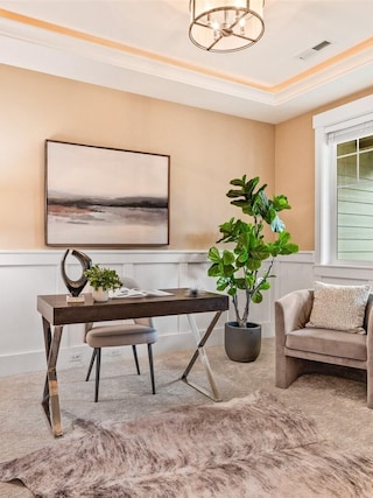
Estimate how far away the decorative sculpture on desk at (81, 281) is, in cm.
241.6
